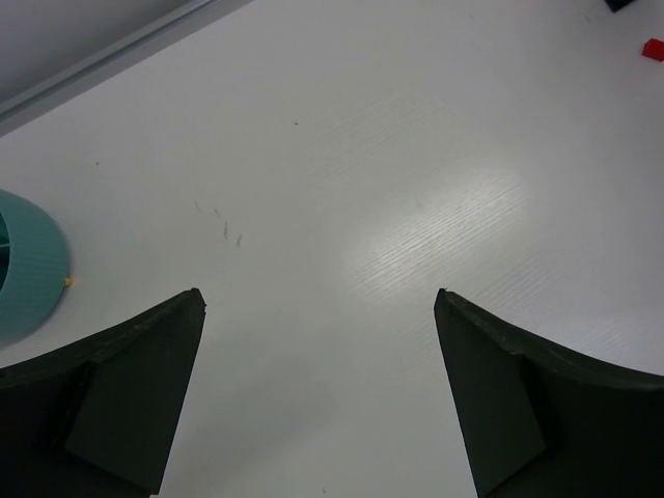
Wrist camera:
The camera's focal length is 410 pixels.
Report fingertip-to-round teal plastic bowl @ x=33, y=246 range.
It's 318 millimeters.

